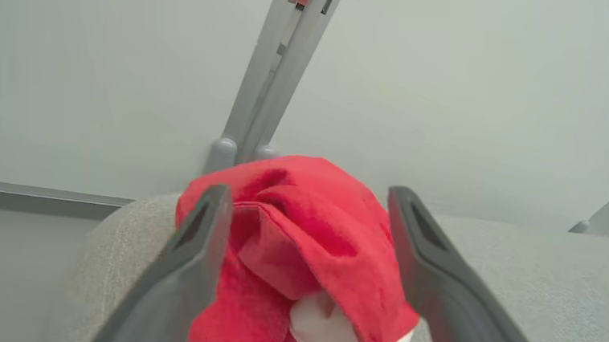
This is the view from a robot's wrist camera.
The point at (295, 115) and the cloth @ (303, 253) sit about 0.490m from each other.
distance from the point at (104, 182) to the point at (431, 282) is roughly 0.644m
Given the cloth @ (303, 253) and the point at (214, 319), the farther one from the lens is the point at (214, 319).
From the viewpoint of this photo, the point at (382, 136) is 0.705m away.
